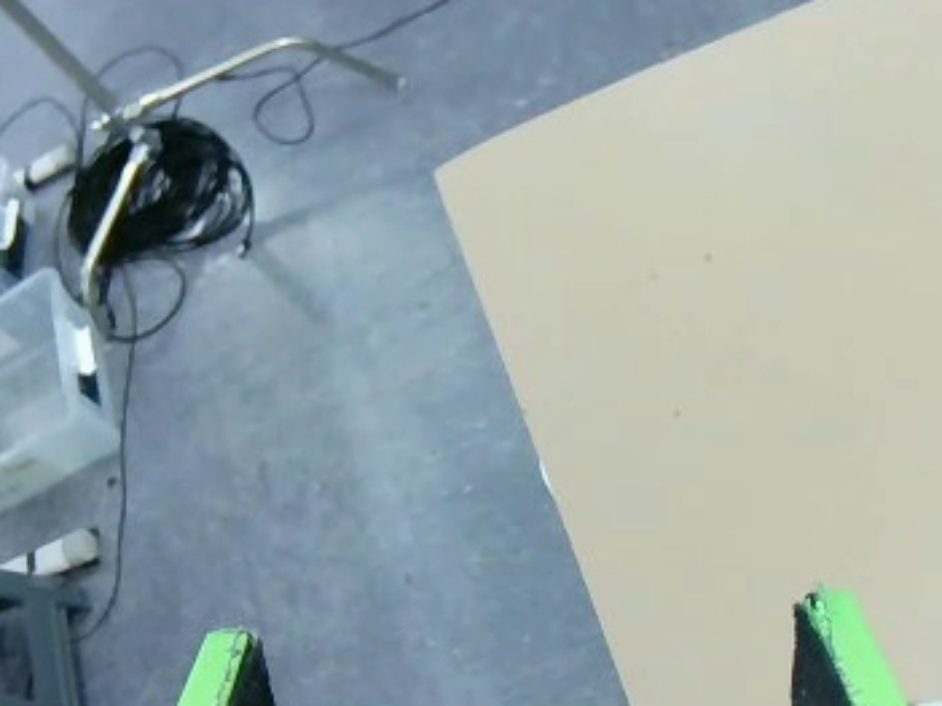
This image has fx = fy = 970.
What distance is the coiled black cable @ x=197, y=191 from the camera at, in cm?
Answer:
187.3
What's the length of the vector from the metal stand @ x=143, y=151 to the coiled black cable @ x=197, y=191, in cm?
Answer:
13.8
